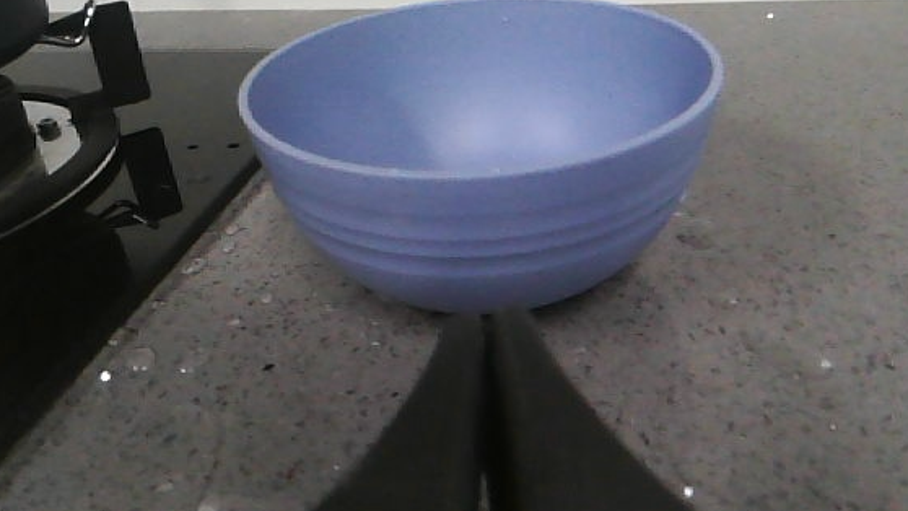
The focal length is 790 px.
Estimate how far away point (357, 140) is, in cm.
30.7
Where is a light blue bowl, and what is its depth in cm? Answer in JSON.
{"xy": [480, 153], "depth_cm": 32.2}
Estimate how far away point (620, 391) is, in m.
0.224
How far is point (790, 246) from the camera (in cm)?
28.2
